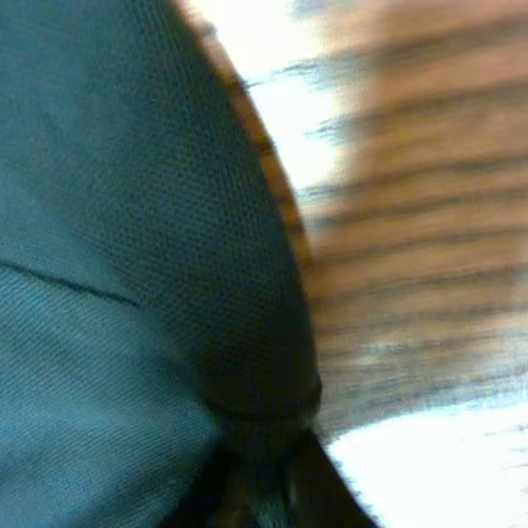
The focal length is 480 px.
The forward distance from the fingertips along the gripper's pointing direction to the black fabric near (59, 336) is 9 mm.
Aligning the TCP with the black fabric near (59, 336) requires a shift to the left.
In the gripper's camera frame, the direction toward the black fabric near (59, 336) is up.
